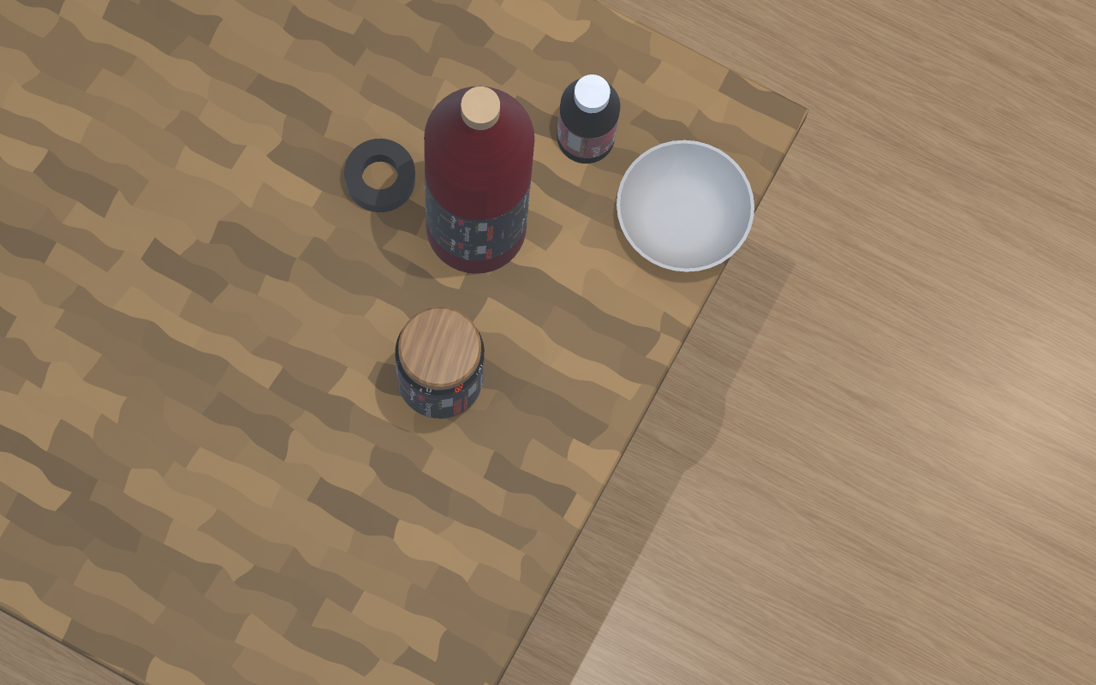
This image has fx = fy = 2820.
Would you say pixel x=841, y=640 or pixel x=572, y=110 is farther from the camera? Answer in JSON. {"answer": "pixel x=841, y=640"}
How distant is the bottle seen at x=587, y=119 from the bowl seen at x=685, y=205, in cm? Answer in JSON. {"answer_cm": 14}
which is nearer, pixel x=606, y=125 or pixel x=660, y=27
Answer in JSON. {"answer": "pixel x=606, y=125"}
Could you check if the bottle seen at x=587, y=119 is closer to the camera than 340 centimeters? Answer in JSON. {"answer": true}
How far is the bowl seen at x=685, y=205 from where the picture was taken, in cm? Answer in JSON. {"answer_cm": 247}
